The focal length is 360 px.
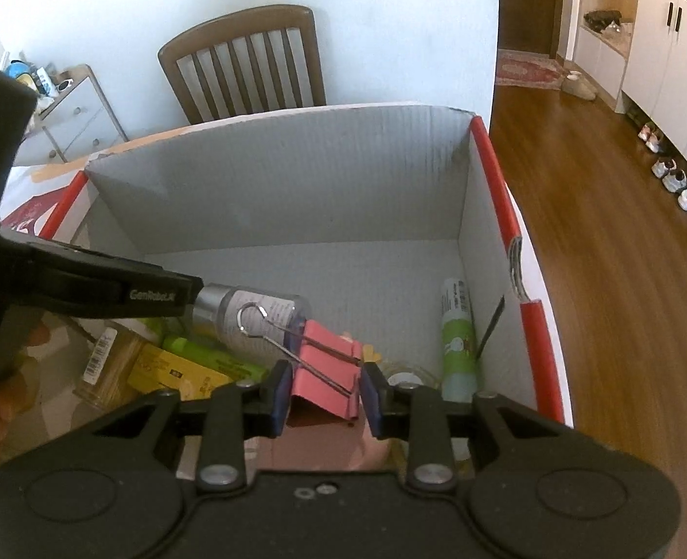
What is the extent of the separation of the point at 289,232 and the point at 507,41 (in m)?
2.700

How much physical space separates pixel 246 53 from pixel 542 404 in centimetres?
110.4

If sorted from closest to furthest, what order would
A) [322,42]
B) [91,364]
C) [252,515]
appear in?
[252,515], [91,364], [322,42]

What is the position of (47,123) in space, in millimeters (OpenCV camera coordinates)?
(-832, -452, 700)

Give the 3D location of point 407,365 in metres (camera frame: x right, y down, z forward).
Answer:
(0.037, 0.049, 0.203)

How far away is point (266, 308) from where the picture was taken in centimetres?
20.1

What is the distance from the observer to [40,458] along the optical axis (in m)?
0.045

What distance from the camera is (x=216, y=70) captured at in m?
0.903

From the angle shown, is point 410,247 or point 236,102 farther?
point 236,102

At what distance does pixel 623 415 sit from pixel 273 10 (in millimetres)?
1511

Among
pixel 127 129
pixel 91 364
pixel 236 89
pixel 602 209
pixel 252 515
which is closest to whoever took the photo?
pixel 252 515

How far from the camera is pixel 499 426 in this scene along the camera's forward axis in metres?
0.071

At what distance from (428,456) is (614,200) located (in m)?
1.733

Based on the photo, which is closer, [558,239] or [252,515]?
[252,515]

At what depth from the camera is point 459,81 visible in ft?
3.176

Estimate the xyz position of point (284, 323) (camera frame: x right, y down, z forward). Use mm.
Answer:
(-33, 24, 197)

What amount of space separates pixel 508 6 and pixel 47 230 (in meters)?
2.769

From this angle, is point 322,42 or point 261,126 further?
point 322,42

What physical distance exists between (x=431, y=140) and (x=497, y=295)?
0.100 meters

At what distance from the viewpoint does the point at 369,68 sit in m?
0.947

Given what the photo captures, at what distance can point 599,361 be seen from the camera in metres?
0.899

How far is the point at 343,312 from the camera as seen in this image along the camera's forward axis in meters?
0.240

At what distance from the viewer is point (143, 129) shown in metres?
1.074
